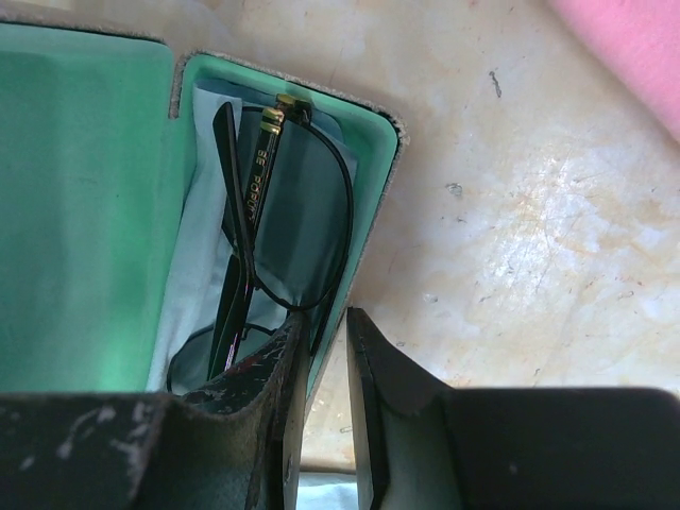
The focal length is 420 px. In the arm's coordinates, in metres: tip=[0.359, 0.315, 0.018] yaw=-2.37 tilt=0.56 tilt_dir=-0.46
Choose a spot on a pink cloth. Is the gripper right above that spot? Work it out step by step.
Pink cloth: at (633, 34)
Going straight down, the gripper lands at: (329, 314)
Gap right in the image ≈ 0.072 m
Gap up in the image ≈ 0.086 m
Image right, in the arm's axes = (cos(yaw), sin(yaw)) = (cos(-2.37), sin(-2.37)) = (-0.717, -0.697)
Image up, in the arm's axes = (-sin(yaw), cos(yaw)) = (0.697, -0.717)
Move = gap right × image right + gap up × image up = 0.072 × (-0.717, -0.697) + 0.086 × (0.697, -0.717) = (0.008, -0.112) m
Goal = tip + move = (0.359, 0.315) + (0.008, -0.112) = (0.367, 0.203) m
Distance to move = √(0.008² + (-0.112)²) = 0.112 m
Lined up (within 0.02 m)? 0.112 ≥ 0.02, so no
